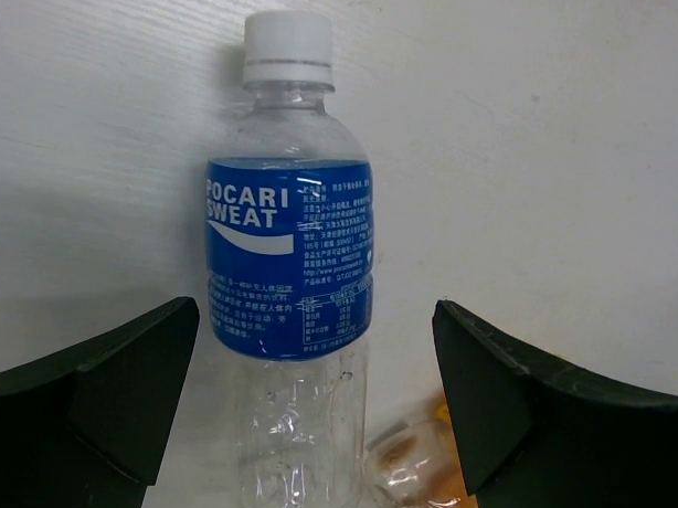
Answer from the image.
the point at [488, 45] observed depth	21.4 centimeters
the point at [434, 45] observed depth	20.2 centimeters
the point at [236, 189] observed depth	13.6 centimeters
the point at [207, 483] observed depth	22.0 centimeters
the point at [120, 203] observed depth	16.7 centimeters
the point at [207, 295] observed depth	19.2 centimeters
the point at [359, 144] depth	20.0 centimeters
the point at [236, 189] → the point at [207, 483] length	16.7 centimeters
